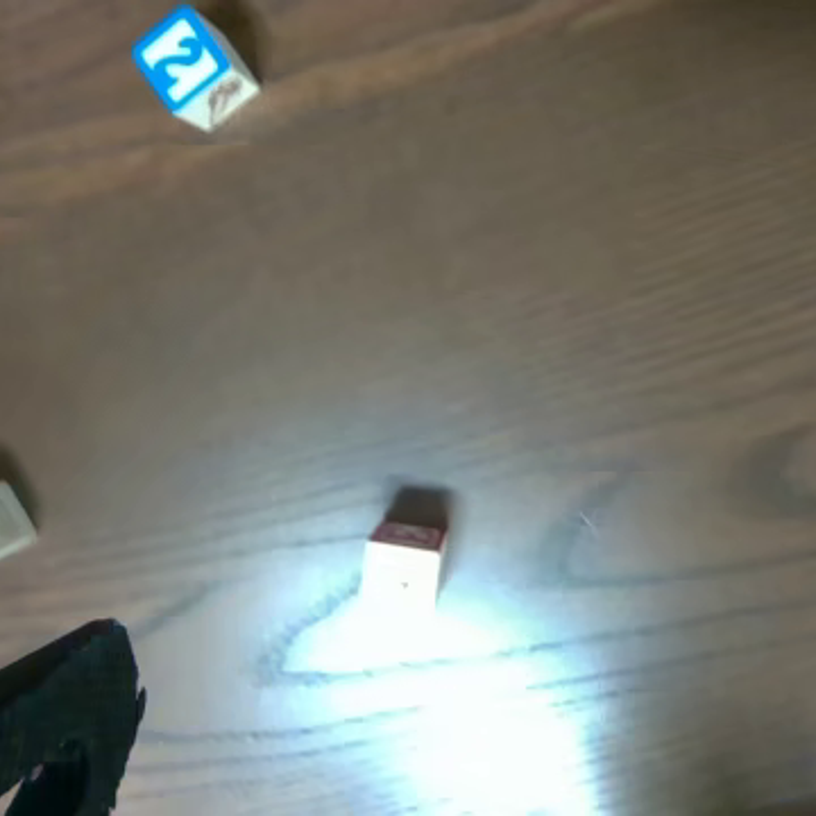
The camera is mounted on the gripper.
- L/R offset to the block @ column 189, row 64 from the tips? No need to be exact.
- Left 11 cm
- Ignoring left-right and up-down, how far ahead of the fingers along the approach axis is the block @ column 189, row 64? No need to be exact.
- 23 cm
